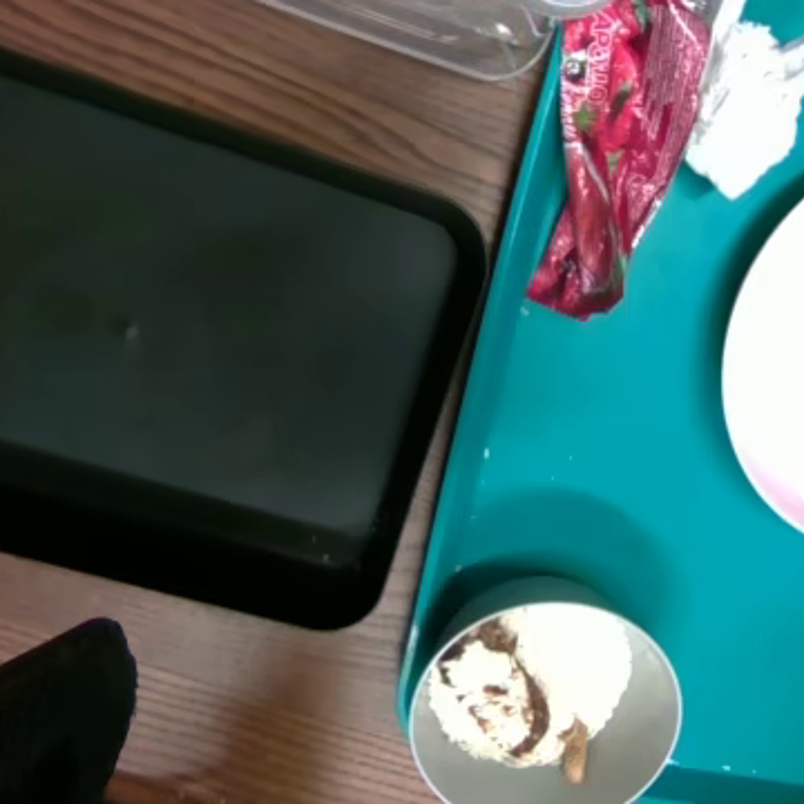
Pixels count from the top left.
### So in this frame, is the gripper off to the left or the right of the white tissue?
left

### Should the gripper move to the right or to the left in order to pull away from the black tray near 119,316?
right

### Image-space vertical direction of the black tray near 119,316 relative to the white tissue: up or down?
down

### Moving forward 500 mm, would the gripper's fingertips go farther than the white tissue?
yep

